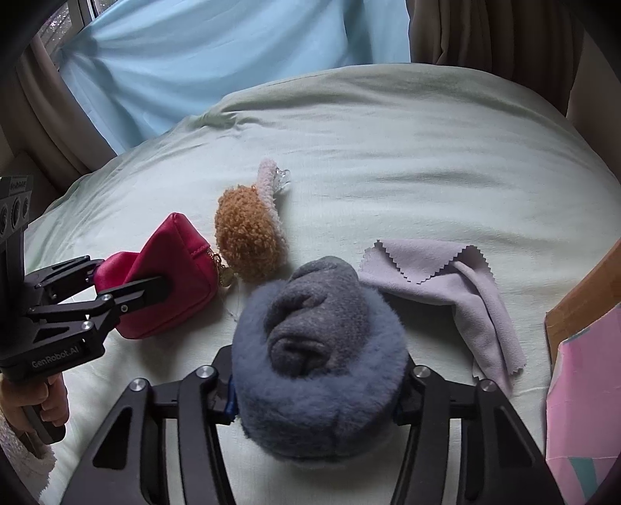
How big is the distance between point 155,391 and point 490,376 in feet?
0.532

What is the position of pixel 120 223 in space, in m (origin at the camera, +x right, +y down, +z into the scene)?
(-0.291, -0.065, 0.273)

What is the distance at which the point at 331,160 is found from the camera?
23.0cm

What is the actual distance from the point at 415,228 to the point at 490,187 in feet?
0.341

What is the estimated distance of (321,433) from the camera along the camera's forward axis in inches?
2.28

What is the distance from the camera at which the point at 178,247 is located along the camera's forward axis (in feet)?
0.440

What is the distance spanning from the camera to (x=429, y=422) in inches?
2.06

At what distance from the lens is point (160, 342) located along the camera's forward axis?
15.5 cm

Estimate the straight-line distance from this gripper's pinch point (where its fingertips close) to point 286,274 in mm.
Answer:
51

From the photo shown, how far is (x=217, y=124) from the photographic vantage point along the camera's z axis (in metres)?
0.370

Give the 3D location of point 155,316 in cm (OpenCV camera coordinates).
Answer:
(-11.1, 3.6, 14.0)

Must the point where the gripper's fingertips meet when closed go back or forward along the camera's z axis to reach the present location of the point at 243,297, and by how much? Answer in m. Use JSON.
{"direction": "forward", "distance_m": 0.034}

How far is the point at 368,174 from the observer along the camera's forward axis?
20.7cm

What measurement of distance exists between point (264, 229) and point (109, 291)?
109 millimetres

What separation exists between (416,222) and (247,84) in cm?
75.3

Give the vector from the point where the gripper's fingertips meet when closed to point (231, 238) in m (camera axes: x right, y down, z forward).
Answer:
(-0.050, -0.053, 0.012)

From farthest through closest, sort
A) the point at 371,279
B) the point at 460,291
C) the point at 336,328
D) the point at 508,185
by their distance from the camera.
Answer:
1. the point at 508,185
2. the point at 371,279
3. the point at 460,291
4. the point at 336,328

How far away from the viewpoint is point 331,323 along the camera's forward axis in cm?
7.2

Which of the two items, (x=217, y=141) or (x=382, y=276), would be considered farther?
(x=217, y=141)

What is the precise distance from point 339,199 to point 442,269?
10.4 centimetres

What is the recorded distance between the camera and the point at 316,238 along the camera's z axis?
178 mm

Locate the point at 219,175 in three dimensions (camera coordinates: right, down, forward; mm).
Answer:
(-113, -112, 263)

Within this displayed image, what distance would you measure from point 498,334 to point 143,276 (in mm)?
218

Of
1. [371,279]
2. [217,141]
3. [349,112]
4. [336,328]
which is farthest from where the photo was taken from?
[217,141]

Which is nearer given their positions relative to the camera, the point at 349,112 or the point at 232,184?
the point at 232,184

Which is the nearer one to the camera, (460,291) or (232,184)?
(460,291)

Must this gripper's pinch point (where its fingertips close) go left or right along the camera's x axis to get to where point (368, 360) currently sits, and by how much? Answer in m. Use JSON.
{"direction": "right", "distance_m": 0.017}
